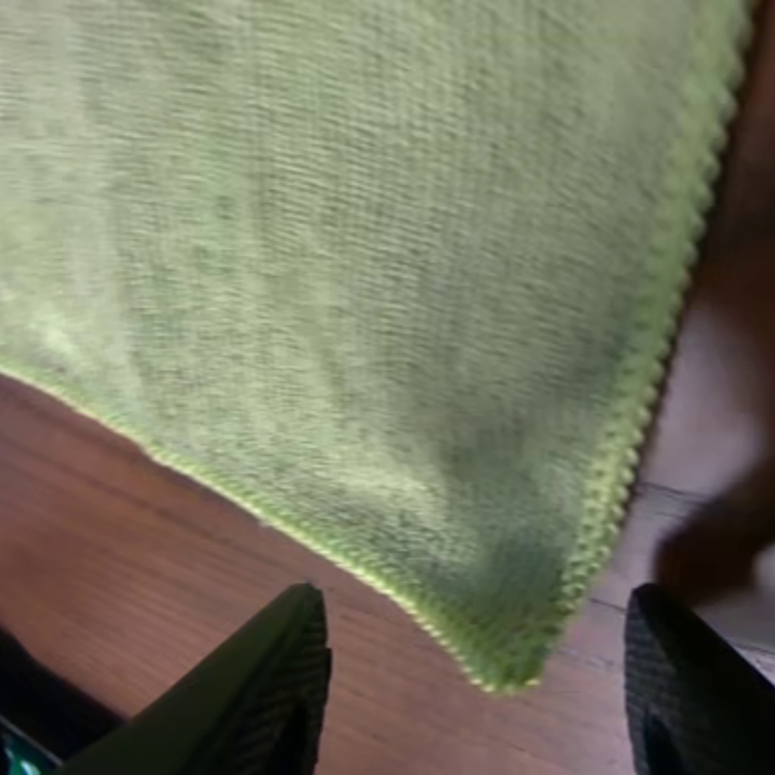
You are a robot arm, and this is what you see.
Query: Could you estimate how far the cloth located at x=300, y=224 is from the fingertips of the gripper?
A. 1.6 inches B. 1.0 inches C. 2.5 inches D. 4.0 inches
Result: C
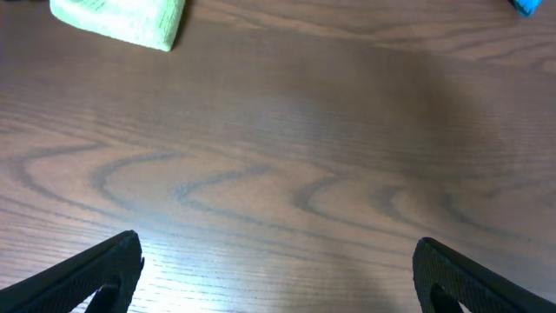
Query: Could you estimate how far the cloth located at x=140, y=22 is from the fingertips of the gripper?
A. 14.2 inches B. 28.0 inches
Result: A
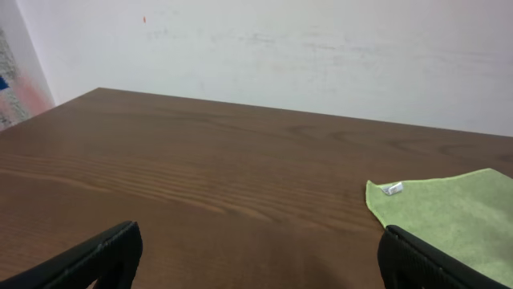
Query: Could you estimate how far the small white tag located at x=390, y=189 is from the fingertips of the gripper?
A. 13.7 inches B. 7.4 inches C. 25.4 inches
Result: A
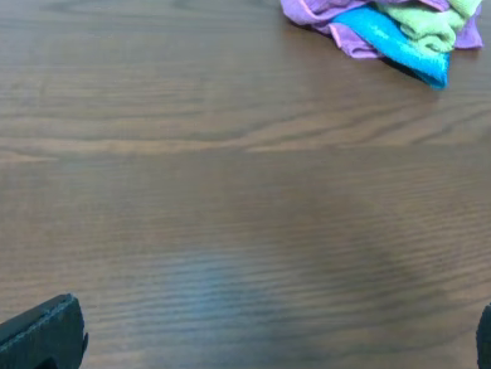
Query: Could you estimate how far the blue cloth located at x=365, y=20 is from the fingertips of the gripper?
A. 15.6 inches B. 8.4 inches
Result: A
